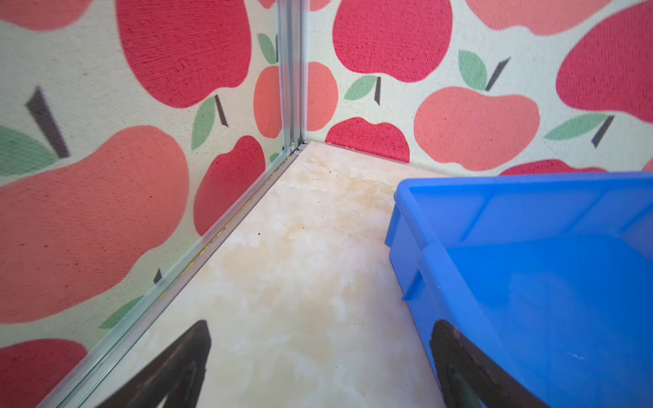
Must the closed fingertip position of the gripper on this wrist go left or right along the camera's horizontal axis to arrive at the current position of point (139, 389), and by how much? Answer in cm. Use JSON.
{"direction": "left", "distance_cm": 4.8}

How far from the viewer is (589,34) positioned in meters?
0.297

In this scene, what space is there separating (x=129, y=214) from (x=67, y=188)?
55mm

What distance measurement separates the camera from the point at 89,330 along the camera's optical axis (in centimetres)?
22.3

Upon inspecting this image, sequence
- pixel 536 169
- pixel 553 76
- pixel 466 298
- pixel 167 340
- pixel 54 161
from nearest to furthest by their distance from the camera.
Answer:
1. pixel 466 298
2. pixel 54 161
3. pixel 167 340
4. pixel 553 76
5. pixel 536 169

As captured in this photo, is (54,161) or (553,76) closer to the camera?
(54,161)

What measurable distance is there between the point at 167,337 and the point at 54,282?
9.8cm

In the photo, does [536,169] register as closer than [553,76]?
No

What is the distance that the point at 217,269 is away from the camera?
25.3 cm

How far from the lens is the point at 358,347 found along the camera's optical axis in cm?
20.5

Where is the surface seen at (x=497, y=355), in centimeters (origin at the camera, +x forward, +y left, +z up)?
(11.8, -9.2, -7.5)

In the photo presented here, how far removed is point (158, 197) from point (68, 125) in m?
0.099

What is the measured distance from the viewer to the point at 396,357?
0.662 feet

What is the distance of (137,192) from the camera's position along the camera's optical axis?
9.14 inches

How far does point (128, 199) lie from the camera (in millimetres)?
227

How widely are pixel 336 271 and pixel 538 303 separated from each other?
0.211 meters

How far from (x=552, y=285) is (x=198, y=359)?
347mm

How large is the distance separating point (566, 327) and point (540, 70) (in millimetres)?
322

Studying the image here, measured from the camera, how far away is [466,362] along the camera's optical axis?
0.239 ft

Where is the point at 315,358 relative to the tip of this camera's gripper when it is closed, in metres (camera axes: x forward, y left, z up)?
(0.103, 0.005, -0.078)

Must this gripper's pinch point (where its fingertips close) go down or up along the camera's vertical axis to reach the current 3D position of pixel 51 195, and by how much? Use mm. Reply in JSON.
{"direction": "up", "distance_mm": 54}

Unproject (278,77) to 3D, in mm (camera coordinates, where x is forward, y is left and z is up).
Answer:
(431, 81, 217)

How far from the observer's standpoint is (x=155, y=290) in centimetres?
28.0

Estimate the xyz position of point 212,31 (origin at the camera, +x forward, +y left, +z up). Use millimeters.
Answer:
(267, 128, 185)

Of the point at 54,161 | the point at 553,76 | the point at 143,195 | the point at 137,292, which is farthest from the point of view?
the point at 553,76

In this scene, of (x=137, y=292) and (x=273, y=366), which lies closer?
(x=273, y=366)

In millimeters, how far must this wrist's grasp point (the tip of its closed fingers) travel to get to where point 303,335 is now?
135
